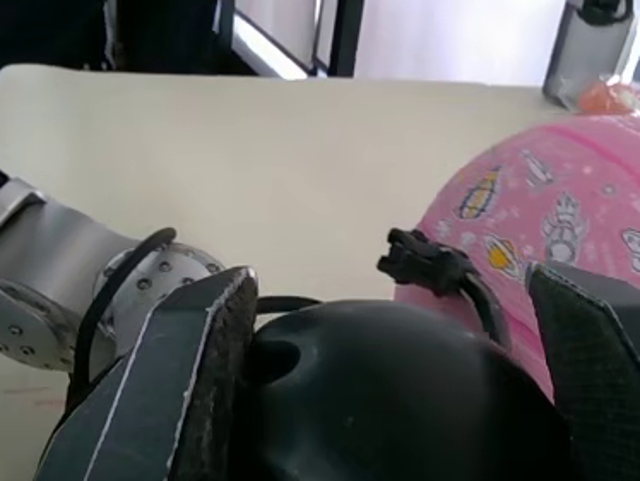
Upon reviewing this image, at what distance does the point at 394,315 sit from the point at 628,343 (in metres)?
0.029

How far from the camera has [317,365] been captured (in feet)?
0.264

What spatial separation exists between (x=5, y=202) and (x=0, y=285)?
0.108ft

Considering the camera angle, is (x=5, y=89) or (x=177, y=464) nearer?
(x=177, y=464)

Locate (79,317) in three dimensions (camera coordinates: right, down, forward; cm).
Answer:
(-9.2, 2.9, 25.7)

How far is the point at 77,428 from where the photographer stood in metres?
0.063

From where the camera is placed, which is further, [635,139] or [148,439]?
[635,139]

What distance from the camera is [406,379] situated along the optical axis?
3.08 inches

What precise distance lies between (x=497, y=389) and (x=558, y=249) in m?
0.152

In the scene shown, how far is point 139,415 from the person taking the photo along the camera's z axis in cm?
6.4

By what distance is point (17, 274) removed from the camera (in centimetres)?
25.7

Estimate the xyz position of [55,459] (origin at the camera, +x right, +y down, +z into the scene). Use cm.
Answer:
(-2.4, 2.0, 6.1)

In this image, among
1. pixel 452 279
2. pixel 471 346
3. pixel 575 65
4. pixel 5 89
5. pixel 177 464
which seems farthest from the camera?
pixel 575 65

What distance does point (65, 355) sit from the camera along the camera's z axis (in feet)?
0.881

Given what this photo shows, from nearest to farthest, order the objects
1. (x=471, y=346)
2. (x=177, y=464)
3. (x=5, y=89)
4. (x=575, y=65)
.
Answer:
(x=177, y=464), (x=471, y=346), (x=5, y=89), (x=575, y=65)

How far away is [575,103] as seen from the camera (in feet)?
2.830

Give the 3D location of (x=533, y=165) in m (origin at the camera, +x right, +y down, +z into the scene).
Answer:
(0.078, -0.028, 0.246)

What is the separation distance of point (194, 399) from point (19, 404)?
11.42 inches

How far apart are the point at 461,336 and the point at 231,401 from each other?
0.101 feet

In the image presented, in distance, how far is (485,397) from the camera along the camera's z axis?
0.078 meters

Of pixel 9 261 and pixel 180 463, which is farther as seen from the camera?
pixel 9 261

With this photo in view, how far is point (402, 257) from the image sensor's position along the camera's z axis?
8.85 inches

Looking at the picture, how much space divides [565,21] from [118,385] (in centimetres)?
89.8
